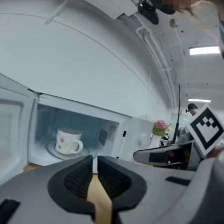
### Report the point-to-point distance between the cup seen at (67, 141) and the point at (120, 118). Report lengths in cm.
21.3

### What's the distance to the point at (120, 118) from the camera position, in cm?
28.0

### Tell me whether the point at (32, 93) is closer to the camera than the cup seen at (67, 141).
yes

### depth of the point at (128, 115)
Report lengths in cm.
29.1

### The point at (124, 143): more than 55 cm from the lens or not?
no

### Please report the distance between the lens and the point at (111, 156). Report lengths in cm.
26.5

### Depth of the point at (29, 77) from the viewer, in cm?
48.2

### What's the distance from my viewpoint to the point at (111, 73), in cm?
125.9

